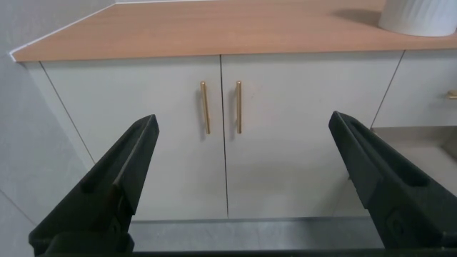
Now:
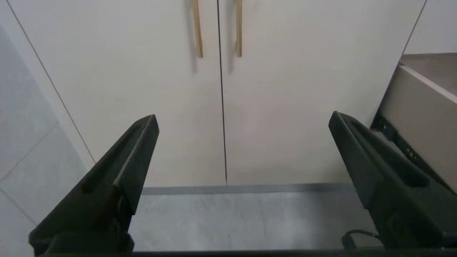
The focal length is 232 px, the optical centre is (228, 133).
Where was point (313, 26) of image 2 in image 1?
[299, 109]
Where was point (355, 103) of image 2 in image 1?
[336, 160]
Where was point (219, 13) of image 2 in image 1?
[223, 101]
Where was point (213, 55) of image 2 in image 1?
[217, 128]
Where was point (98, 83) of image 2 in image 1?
hidden
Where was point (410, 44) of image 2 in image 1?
[378, 120]
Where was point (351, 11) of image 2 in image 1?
[330, 98]
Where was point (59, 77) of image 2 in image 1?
[91, 143]
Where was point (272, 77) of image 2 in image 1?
[266, 142]
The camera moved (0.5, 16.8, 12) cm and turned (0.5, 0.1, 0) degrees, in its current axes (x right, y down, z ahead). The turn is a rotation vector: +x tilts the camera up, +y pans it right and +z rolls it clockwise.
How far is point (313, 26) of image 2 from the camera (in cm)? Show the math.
Same point in image 1: (299, 109)
Lens distortion: small
Corrected for the turn = (299, 109) rotated by (-0.5, -0.1, 0) degrees = (298, 111)
Parallax in y = 111 − 26 = 85 px
Pixels from centre = 111 − 133 = -22 px
Depth = (focal length × move down − pixels from centre × move ahead) / parallax = (232 × 16.8 − (-22) × 12) / 85 = (3897.6 − (-264)) / 85 = 4161.6 / 85 = 49.0 cm
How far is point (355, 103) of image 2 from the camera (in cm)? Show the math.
Same point in image 1: (336, 160)
Lens distortion: small
Corrected for the turn = (336, 160) rotated by (-0.5, -0.1, 0) degrees = (336, 162)
Parallax in y = 162 − 103 = 59 px
Pixels from centre = 162 − 133 = 29 px
Depth = (focal length × move down − pixels from centre × move ahead) / parallax = (232 × 16.8 − 29 × 12) / 59 = (3897.6 − 348) / 59 = 3549.6 / 59 = 60.2 cm
